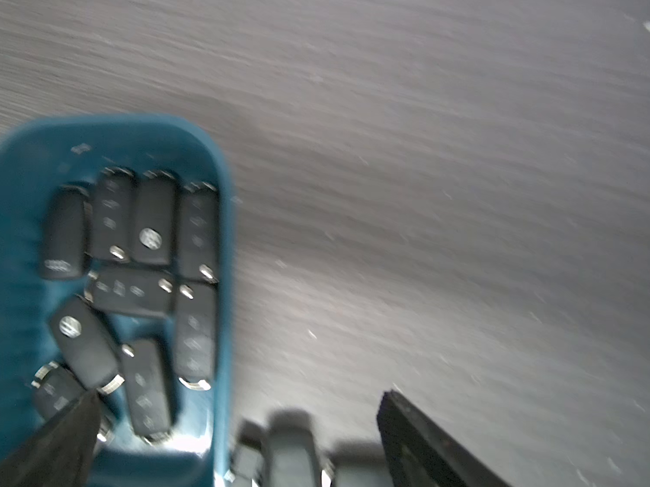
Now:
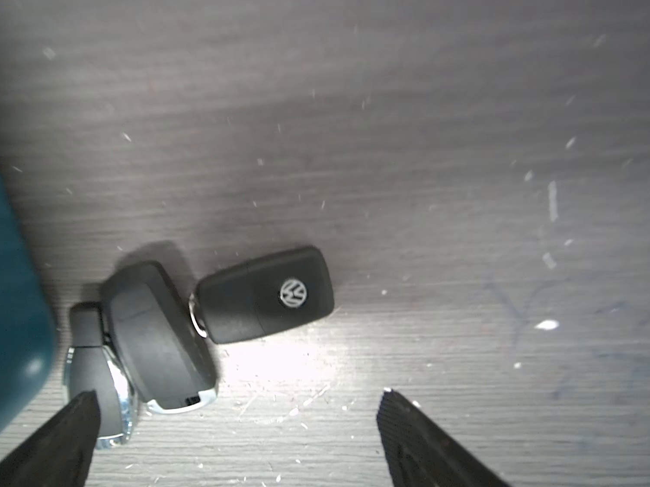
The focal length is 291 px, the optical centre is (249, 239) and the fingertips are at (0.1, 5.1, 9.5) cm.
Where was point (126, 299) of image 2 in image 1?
[287, 456]
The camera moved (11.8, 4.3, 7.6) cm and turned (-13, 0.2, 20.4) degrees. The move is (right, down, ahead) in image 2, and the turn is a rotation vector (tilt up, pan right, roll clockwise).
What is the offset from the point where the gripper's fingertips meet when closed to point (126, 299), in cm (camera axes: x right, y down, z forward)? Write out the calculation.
Match in image 1: (287, 456)
Lens distortion: small
Without the rotation = (287, 456) rotated by (13, -0.2, -20.4) degrees = (335, 346)
Parallax in x = 335 − 126 = 209 px
Pixels from centre = 335 − 249 = 86 px
Depth = (focal length × move right − pixels from centre × move ahead) / parallax = (291 × 11.8 − 86 × 7.6) / 209 = (3433.8 − 653.6) / 209 = 2780.2 / 209 = 13.3 cm
Right of the camera = (x − centre x) × depth / focal length = (126 − 249) × 13.3 / 291 = -5.6 cm
Down from the camera = (y − centre y) × depth / focal length = (299 − 239) × 13.3 / 291 = 2.7 cm
Offset = (right, down, depth) − fingertips = (-5.6, 2.7, 13.3) − (0.1, 5.1, 9.5) = (-5.7, -2.4, 3.8) cm
Is that point where the fingertips would close? no
